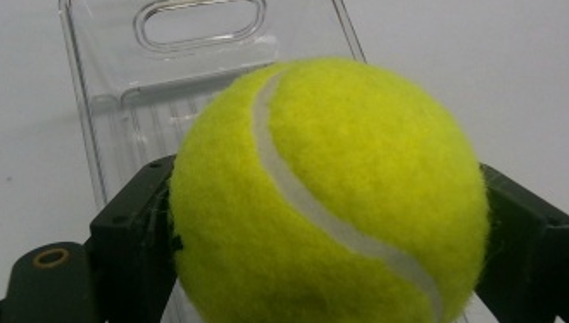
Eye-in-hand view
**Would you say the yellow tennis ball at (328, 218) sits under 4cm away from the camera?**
no

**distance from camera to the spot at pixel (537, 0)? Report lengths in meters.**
about 0.273m

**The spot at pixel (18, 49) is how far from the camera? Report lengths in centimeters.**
about 20.3cm

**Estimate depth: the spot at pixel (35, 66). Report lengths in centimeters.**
about 20.1cm

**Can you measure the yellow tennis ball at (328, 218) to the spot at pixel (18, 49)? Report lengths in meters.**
about 0.226m

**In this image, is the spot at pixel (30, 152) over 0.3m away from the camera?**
no

